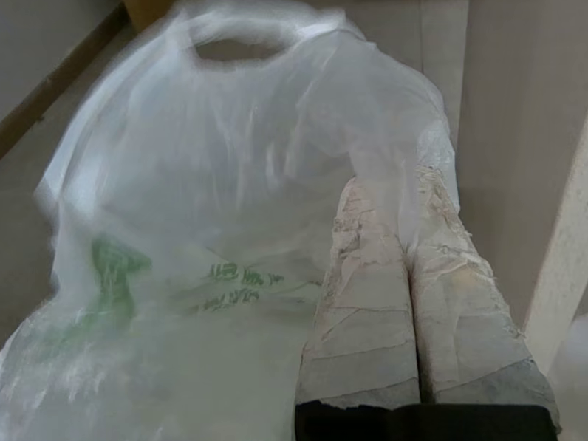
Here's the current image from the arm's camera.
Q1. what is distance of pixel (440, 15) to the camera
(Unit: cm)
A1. roughly 169.8 centimetres

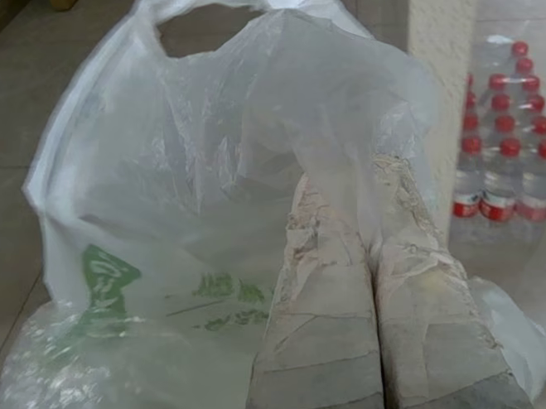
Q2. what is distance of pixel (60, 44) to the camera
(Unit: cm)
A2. roughly 173.2 centimetres

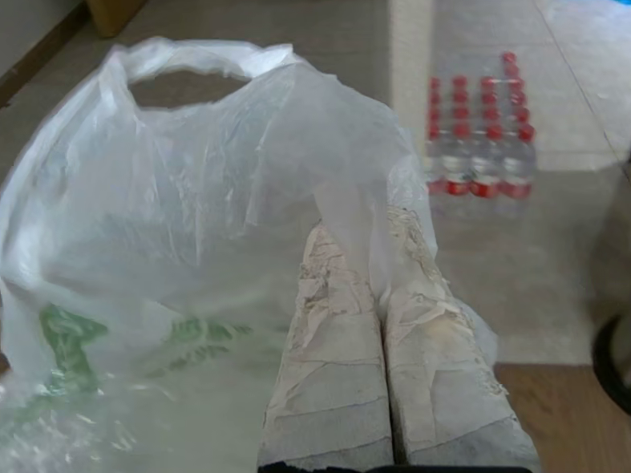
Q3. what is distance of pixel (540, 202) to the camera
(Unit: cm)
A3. roughly 114.1 centimetres

